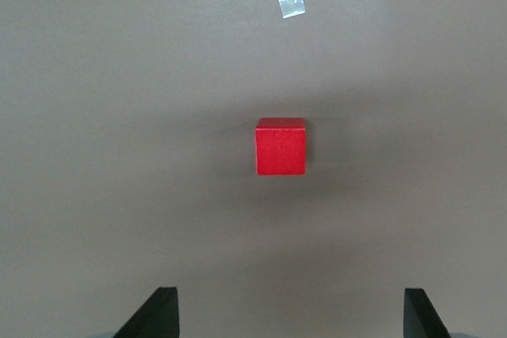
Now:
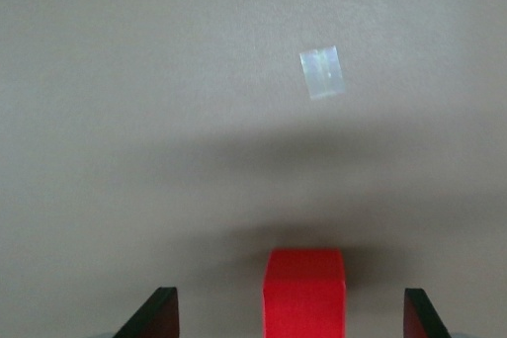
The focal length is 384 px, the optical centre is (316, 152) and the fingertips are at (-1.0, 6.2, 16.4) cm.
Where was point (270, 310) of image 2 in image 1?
[259, 144]
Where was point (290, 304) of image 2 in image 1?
[272, 141]
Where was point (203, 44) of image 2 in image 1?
out of view
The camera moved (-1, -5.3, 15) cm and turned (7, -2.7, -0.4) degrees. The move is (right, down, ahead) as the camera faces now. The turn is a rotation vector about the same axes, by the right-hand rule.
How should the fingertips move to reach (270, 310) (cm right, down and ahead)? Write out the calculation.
Same point in image 1: (259, 144)
Lens distortion: small
Without the rotation = (259, 144) rotated by (-7, 2.7, 0.4) degrees = (277, 191)
Parallax in y = 191 − 310 = -119 px
Pixels from centre = 191 − 152 = 39 px
Depth = (focal length × move down − pixels from centre × move ahead) / parallax = (384 × (-5.3) − 39 × 15) / (-119) = (-2035.2 − 585) / (-119) = -2620.2 / (-119) = 22.0 cm
Right of the camera = (x − centre x) × depth / focal length = (270 − 316) × 22.0 / 384 = -2.6 cm
Down from the camera = (y − centre y) × depth / focal length = (310 − 152) × 22.0 / 384 = 9.1 cm
Offset = (right, down, depth) − fingertips = (-2.6, 9.1, 22.0) − (-1.0, 6.2, 16.4) = (-1.6, 2.9, 5.6) cm
Between the fingers? no
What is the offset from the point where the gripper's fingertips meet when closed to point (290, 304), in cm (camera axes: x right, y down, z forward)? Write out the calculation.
Same point in image 1: (272, 141)
Lens distortion: small
Without the rotation = (272, 141) rotated by (-7, 2.7, 0.4) degrees = (290, 188)
Parallax in y = 188 − 304 = -116 px
Pixels from centre = 188 − 152 = 36 px
Depth = (focal length × move down − pixels from centre × move ahead) / parallax = (384 × (-5.3) − 36 × 15) / (-116) = (-2035.2 − 540) / (-116) = -2575.2 / (-116) = 22.2 cm
Right of the camera = (x − centre x) × depth / focal length = (290 − 316) × 22.2 / 384 = -1.5 cm
Down from the camera = (y − centre y) × depth / focal length = (304 − 152) × 22.2 / 384 = 8.8 cm
Offset = (right, down, depth) − fingertips = (-1.5, 8.8, 22.2) − (-1.0, 6.2, 16.4) = (-0.5, 2.6, 5.8) cm
Between the fingers? no
